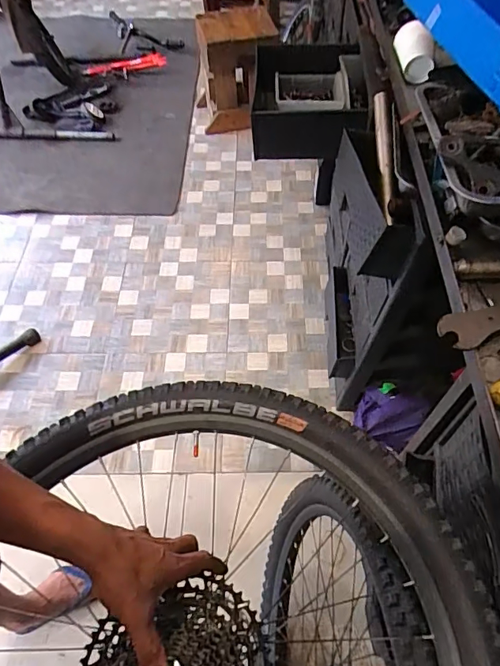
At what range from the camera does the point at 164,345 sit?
5.022 ft

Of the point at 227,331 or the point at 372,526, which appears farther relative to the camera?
the point at 227,331

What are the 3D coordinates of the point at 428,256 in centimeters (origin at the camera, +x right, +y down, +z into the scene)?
(30.9, -13.1, 77.5)

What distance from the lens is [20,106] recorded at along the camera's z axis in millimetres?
2161

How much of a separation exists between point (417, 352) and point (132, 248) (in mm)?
1146

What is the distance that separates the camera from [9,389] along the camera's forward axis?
1465mm

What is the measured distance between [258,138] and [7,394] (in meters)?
1.077

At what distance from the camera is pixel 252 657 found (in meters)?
0.475

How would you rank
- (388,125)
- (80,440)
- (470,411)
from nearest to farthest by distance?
(470,411) → (80,440) → (388,125)

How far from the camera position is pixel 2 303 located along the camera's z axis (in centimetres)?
165.5

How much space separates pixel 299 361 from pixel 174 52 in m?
1.885

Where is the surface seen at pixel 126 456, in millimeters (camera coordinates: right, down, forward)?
(-356, 359, 1340)

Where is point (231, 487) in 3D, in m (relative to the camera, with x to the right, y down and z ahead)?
(-0.052, 0.431, 1.273)

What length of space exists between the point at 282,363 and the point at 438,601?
3.344 ft

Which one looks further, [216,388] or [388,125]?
[388,125]

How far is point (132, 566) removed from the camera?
0.436 metres

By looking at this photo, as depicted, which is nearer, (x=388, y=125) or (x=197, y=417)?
(x=197, y=417)

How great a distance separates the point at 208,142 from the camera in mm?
2021

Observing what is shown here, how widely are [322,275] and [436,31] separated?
1.044m

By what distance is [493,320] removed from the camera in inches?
20.32

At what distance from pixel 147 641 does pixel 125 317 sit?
4.142ft

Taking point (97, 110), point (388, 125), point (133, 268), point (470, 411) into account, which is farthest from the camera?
point (97, 110)

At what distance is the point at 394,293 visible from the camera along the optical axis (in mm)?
893
